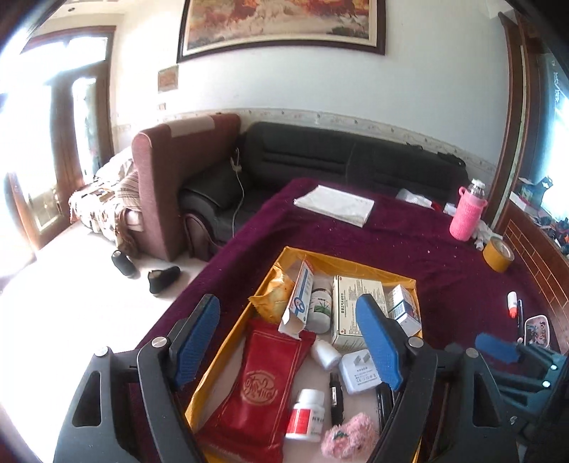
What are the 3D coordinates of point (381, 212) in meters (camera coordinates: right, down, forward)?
(0.272, -0.079, 0.575)

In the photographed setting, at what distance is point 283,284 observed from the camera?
0.902 ft

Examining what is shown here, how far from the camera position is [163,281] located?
117.2cm

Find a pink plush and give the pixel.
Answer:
[350, 438]

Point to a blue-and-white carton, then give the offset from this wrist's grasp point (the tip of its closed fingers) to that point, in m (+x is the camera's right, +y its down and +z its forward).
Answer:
(301, 296), offset (0.019, 0.032, 0.128)

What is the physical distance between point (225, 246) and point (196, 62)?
2071 millimetres

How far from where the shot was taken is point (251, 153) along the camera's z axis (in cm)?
149.0

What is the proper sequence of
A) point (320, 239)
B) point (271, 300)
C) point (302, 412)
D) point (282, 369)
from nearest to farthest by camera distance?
1. point (302, 412)
2. point (282, 369)
3. point (271, 300)
4. point (320, 239)

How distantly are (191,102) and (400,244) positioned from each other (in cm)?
212.1

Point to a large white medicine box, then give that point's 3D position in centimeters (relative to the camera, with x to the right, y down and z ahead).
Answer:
[346, 308], at (7.5, 8.4, 25.3)

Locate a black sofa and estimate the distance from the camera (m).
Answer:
(338, 160), 1.394 m

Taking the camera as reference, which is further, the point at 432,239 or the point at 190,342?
the point at 432,239

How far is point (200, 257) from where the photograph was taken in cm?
142.6

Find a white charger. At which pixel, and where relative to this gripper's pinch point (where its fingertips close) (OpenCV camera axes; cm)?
(357, 370), offset (8.0, 10.8, 6.9)

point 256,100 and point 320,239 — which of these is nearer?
point 320,239

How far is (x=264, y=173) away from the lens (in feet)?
4.866

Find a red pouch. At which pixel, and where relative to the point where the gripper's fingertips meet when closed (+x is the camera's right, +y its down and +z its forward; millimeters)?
[256,385], offset (-28, 106, 48)

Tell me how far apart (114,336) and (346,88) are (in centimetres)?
224.1

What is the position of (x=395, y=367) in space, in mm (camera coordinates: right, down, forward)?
(41, 47, 64)

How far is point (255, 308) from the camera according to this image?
245mm

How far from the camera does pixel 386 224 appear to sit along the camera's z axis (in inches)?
20.54

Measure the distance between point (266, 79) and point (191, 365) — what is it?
6.228ft

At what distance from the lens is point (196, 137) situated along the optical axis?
1.185m
